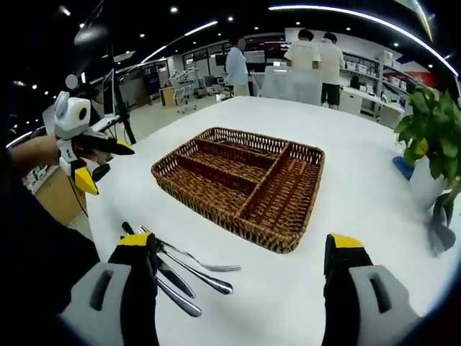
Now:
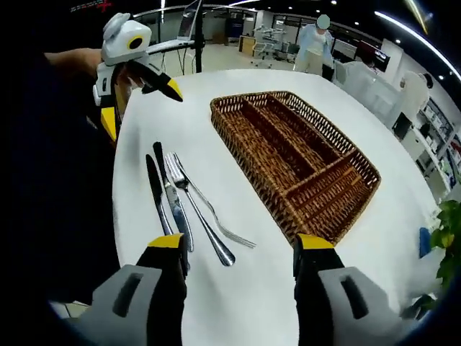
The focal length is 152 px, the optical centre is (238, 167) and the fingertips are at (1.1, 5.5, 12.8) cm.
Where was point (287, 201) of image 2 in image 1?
[243, 219]
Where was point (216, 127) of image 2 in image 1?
[164, 189]
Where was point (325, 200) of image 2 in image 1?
[282, 200]
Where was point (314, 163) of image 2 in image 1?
[257, 176]
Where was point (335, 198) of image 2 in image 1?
[290, 193]
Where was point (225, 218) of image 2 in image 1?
[204, 258]
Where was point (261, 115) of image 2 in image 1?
[195, 161]
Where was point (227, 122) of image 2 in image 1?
[170, 181]
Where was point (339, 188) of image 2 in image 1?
[290, 183]
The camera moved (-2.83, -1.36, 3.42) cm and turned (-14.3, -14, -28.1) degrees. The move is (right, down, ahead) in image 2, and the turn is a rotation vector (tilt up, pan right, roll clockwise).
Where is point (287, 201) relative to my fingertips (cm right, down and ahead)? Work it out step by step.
Match in image 1: (243, 219)
Lens distortion: too large to triangulate
Estimated depth ~ 17.9 cm
Right of the camera ~ 6.0 cm
Down from the camera ~ 4.2 cm
From the fingertips = (right, down, depth) - fingertips = (6.0, 4.2, 17.9) - (1.1, 5.5, 12.8) = (4.9, -1.3, 5.1) cm
Between the fingers? no
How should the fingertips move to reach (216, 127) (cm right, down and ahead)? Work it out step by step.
Match in image 1: (164, 189)
Lens distortion: small
With the camera's turn undone = (164, 189) rotated by (14.3, 14, 28.1) degrees = (211, 125)
Parallax in x = 211 - 216 = -5 px, too small to triangulate
Estimated depth ~ 32.4 cm
Right of the camera ~ -4.9 cm
Down from the camera ~ -8.8 cm
From the fingertips = (right, down, depth) - fingertips = (-4.9, -8.8, 32.4) - (1.1, 5.5, 12.8) = (-6.0, -14.3, 19.6) cm
Between the fingers? no
